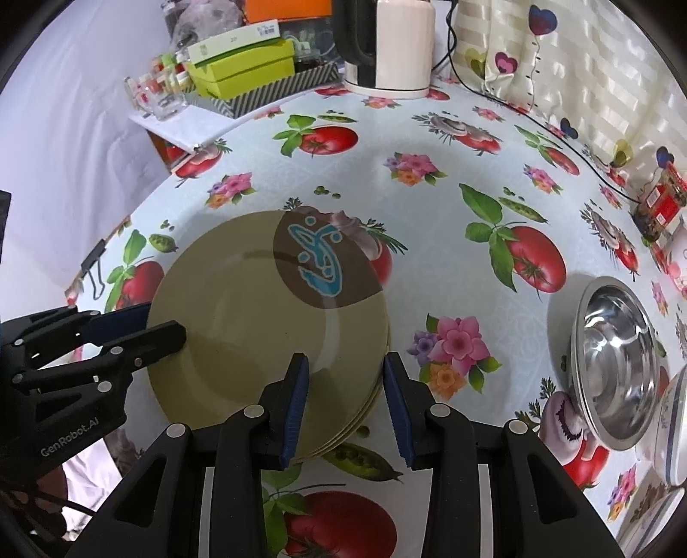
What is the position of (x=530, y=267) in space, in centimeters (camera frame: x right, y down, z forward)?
(15.1, -2.0, 17.3)

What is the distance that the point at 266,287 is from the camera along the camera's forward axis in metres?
0.147

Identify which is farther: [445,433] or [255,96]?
[255,96]

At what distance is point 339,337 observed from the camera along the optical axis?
0.129 m

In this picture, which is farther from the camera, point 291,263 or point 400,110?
point 400,110

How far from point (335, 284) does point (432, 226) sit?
104 millimetres

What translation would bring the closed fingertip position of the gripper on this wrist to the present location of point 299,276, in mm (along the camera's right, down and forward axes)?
(-25, -45, 17)

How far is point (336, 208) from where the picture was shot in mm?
208

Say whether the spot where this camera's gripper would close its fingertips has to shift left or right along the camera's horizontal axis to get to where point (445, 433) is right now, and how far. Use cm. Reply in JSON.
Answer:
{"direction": "right", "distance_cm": 2.9}

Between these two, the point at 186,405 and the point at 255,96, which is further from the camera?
the point at 255,96

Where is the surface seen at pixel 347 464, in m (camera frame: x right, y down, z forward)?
(0.003, 0.096, 0.124)

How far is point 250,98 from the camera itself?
307 millimetres

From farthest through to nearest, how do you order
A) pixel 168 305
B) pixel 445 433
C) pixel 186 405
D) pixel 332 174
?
1. pixel 332 174
2. pixel 168 305
3. pixel 186 405
4. pixel 445 433

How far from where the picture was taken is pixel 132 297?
184mm

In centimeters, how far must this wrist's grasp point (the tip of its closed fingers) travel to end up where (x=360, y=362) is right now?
1.2

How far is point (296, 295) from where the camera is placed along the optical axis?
14.3 cm

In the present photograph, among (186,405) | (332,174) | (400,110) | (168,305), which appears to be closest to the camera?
(186,405)

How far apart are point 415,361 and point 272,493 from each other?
118mm

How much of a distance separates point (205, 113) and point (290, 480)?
546 mm

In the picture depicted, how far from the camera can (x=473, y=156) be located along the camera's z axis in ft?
0.787

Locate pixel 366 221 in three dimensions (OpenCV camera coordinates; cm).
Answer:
(1.9, -5.5, 20.0)

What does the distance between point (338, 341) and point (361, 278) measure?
0.035 m

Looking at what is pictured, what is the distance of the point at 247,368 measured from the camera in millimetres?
134

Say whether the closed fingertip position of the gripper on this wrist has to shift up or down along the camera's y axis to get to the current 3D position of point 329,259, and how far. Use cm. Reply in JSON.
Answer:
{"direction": "up", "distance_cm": 5.4}

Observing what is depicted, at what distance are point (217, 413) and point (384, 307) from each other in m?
0.107

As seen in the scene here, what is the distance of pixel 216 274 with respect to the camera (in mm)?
151

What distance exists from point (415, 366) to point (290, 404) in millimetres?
90
